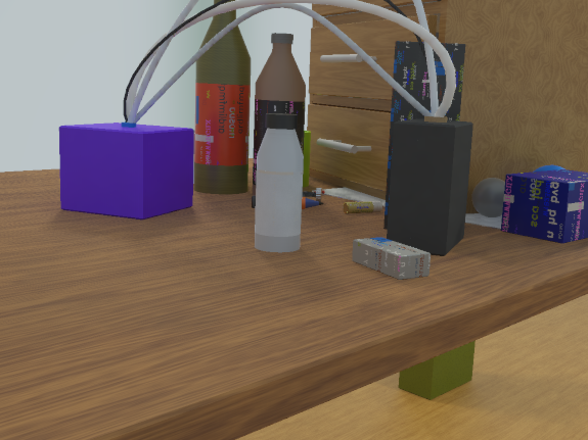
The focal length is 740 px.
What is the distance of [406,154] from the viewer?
70.3 cm

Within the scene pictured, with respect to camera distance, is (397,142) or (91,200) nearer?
(397,142)

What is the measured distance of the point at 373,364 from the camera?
1.528 ft

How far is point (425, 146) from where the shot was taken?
0.694 meters

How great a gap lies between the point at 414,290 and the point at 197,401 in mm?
260

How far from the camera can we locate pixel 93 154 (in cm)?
83.8

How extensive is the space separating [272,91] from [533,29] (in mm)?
346

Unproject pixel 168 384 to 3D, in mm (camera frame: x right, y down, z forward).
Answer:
(-65, 86, 389)

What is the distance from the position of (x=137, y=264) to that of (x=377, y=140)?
1.589 ft

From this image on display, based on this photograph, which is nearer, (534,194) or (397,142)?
(397,142)

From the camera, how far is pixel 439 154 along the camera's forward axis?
690 millimetres

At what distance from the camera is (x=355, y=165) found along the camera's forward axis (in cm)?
108.6

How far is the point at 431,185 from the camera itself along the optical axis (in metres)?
0.698

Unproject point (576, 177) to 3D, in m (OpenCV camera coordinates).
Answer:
(0.319, -0.049, 0.825)

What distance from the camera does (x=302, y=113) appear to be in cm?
101.4

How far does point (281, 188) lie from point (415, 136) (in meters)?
0.136
